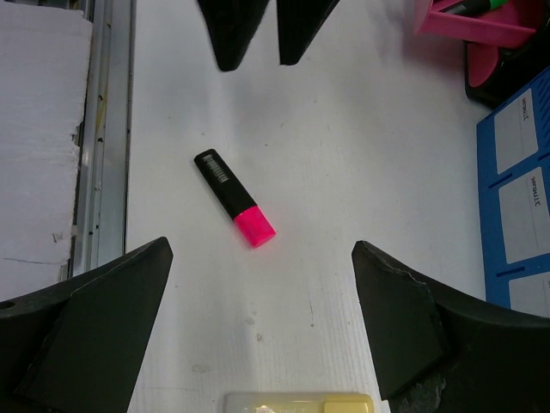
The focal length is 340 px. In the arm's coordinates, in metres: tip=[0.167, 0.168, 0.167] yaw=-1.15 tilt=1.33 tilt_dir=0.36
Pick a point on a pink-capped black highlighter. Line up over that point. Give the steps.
Pink-capped black highlighter: pixel (245, 212)
Spot straight below the gripper: (223, 304)
Gap right in the image ≈ 0.012 m
Gap up in the image ≈ 0.078 m
Image right, in the arm's axes = (cos(yaw), sin(yaw)) = (cos(-1.15), sin(-1.15)) = (0.408, -0.913)
Image up, in the arm's axes = (-sin(yaw), cos(yaw)) = (0.913, 0.408)
Move = gap right * image right + gap up * image up = 0.012 * (0.408, -0.913) + 0.078 * (0.913, 0.408) = (0.076, 0.021) m
Target = tip + move = (0.167, 0.168) + (0.076, 0.021) = (0.243, 0.189) m
Length of the move = sqrt(0.076^2 + 0.021^2) = 0.079 m
Lined up already (within 0.02 m)? 0.079 >= 0.02, so no
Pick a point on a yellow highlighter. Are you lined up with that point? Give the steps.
Yellow highlighter: pixel (296, 400)
Spot straight below the gripper: (223, 304)
Gap right in the image ≈ 0.062 m
Gap up in the image ≈ -0.072 m
Image right, in the arm's axes = (cos(yaw), sin(yaw)) = (cos(-1.15), sin(-1.15)) = (0.408, -0.913)
Image up, in the arm's axes = (-sin(yaw), cos(yaw)) = (0.913, 0.408)
Move = gap right * image right + gap up * image up = 0.062 * (0.408, -0.913) + (-0.072) * (0.913, 0.408) = (-0.040, -0.086) m
Target = tip + move = (0.167, 0.168) + (-0.040, -0.086) = (0.127, 0.082) m
Length of the move = sqrt((-0.040)^2 + (-0.086)^2) = 0.095 m
Lined up (within 0.02 m)? 0.095 >= 0.02, so no
